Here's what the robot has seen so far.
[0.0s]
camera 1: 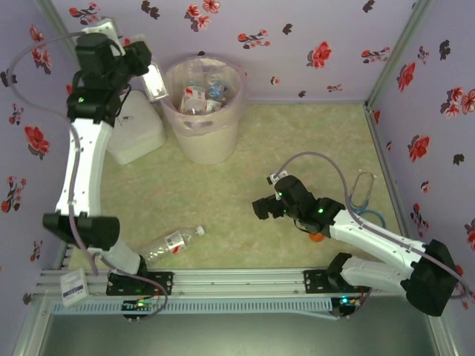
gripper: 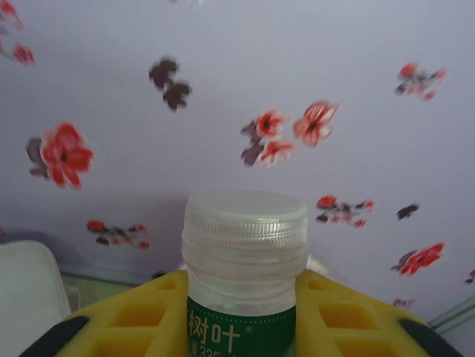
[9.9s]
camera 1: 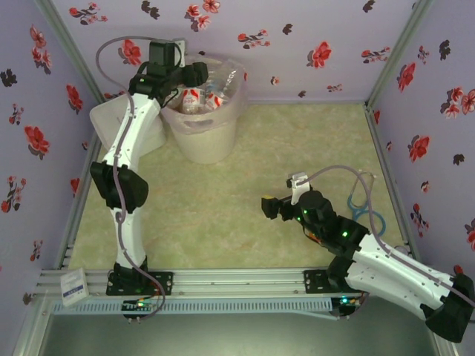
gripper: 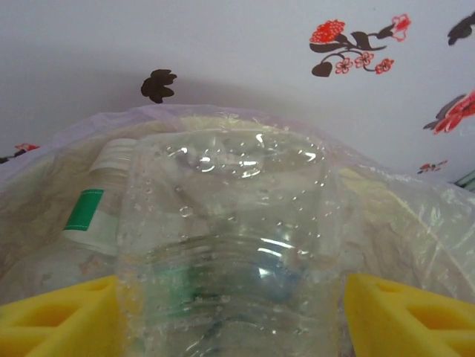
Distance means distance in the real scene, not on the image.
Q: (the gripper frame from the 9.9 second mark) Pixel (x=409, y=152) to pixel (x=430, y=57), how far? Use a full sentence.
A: The vector from pixel (x=409, y=152) to pixel (x=430, y=57) has a length of 22.7 cm.
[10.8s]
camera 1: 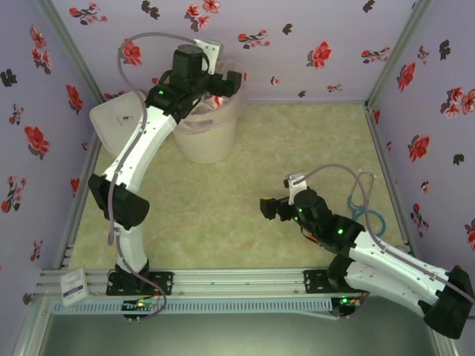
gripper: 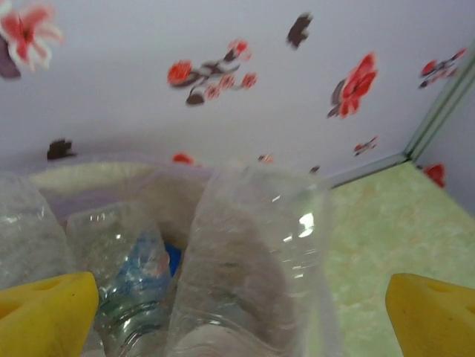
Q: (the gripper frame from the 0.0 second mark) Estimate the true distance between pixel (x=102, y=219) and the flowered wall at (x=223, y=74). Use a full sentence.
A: In the real scene, pixel (x=102, y=219) and the flowered wall at (x=223, y=74) are separated by 32.4 cm, point to point.
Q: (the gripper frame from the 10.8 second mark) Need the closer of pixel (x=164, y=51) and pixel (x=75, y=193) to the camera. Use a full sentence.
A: Checking pixel (x=164, y=51) against pixel (x=75, y=193), the one with less depth is pixel (x=75, y=193).
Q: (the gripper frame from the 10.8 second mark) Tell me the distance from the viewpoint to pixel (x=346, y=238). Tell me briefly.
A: The camera sees pixel (x=346, y=238) at a depth of 54.8 cm.
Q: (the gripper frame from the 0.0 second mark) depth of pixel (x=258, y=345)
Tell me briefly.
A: The depth of pixel (x=258, y=345) is 7.3 cm.
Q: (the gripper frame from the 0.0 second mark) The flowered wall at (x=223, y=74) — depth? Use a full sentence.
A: The z-distance from the camera to the flowered wall at (x=223, y=74) is 36.1 cm.
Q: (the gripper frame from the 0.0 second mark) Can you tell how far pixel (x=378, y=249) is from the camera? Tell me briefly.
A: The camera is separated from pixel (x=378, y=249) by 60.2 cm.
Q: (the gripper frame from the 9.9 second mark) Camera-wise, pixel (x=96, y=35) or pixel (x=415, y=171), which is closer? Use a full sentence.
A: Comparing pixel (x=96, y=35) with pixel (x=415, y=171), the nearer to the camera is pixel (x=96, y=35).
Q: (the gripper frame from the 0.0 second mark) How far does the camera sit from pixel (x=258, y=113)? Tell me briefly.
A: Along the camera's viewing axis, pixel (x=258, y=113) is 39.6 cm out.
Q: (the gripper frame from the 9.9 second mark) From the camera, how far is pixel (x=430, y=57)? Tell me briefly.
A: Pixel (x=430, y=57) sits 33.6 cm from the camera.
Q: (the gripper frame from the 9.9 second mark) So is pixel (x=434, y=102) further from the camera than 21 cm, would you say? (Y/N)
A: Y
